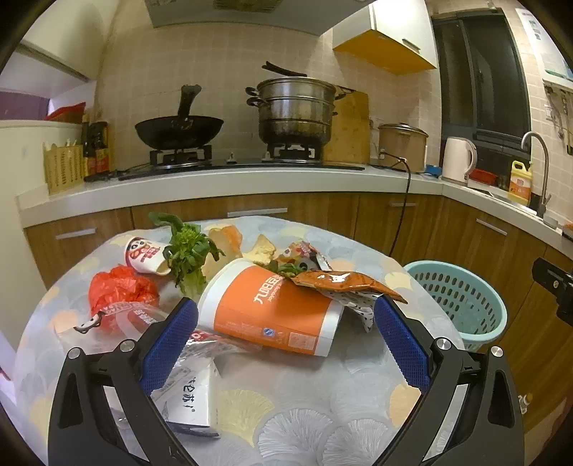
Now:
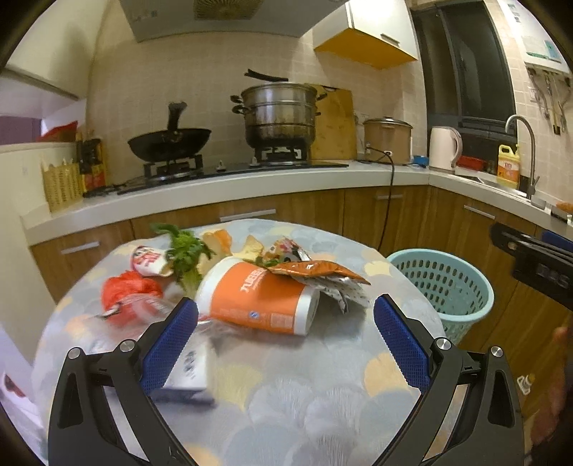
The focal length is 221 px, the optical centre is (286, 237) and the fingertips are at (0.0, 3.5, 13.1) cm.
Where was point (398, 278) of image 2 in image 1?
[418, 292]
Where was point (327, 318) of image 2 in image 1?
[348, 337]
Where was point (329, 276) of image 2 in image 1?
[361, 292]
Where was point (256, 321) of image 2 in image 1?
[271, 339]
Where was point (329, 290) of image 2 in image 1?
[360, 308]
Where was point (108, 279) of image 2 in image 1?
[98, 275]
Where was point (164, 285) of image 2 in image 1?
[161, 286]
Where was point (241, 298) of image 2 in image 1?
[253, 311]
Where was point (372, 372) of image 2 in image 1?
[397, 400]
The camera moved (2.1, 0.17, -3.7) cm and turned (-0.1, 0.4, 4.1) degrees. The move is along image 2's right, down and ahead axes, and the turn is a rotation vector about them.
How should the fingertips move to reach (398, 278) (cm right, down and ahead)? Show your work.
Same point in image 1: (418, 292)
Lens distortion: too large to triangulate
Depth by eye ≈ 30.3 cm
Right of the camera ≈ 17.1 cm
Down from the camera ≈ 6.3 cm
Offset = (right, down, depth) - fingertips = (17.1, 6.3, 30.3) - (0.0, 3.5, 13.1) = (17.1, 2.8, 17.2) cm
Is that point where the fingertips would close? no
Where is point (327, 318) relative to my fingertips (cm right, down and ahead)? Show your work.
Same point in image 1: (348, 337)
Lens distortion: too large to triangulate
Depth by eye ≈ 23.9 cm
Right of the camera ≈ 4.7 cm
Down from the camera ≈ 9.3 cm
Offset = (right, down, depth) - fingertips = (4.7, 9.3, 23.9) - (0.0, 3.5, 13.1) = (4.7, 5.8, 10.8) cm
Is that point where the fingertips would close? no
